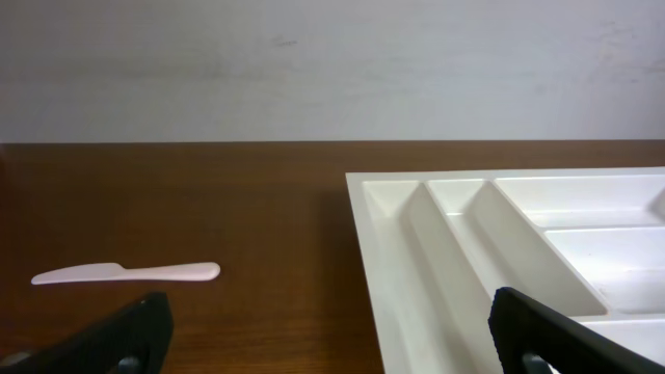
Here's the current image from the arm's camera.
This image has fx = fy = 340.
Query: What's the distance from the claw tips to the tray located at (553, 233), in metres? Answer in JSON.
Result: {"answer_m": 0.323}
